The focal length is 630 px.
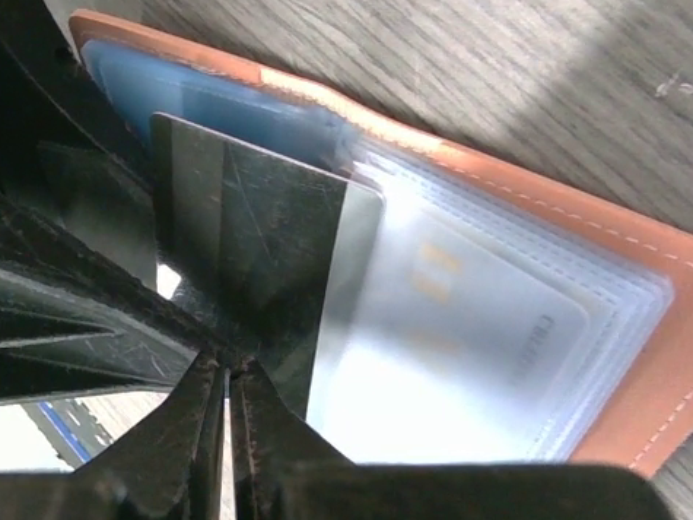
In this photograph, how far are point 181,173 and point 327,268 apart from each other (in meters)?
0.038

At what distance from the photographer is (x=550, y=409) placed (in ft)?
0.407

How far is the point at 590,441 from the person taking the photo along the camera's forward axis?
132 millimetres

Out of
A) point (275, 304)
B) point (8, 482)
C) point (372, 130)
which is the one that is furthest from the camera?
point (275, 304)

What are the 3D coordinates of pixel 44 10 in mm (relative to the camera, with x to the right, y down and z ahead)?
(-69, -57, 136)

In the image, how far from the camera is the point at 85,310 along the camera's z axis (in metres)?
0.126

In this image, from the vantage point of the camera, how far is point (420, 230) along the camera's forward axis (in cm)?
12.0

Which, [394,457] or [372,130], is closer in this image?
[372,130]

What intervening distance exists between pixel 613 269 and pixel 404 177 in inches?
1.48

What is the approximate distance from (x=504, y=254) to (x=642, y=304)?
0.022 metres

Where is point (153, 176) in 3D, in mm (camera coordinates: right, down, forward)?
(-44, -19, 141)

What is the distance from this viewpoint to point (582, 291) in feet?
0.356

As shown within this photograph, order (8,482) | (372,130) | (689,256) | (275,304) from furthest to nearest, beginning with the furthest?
1. (275,304)
2. (372,130)
3. (689,256)
4. (8,482)

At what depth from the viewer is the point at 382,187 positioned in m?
0.122

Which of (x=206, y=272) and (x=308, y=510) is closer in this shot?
(x=308, y=510)

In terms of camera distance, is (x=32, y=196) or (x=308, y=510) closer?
(x=308, y=510)

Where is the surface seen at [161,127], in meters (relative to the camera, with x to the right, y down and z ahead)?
(-0.039, -0.028, 0.131)

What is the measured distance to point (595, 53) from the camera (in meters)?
0.102

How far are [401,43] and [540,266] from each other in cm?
4.7

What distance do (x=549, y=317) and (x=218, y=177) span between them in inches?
2.76

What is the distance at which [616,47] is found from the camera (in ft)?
0.328

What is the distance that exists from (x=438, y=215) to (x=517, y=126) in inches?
0.77

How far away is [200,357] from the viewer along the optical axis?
132 mm
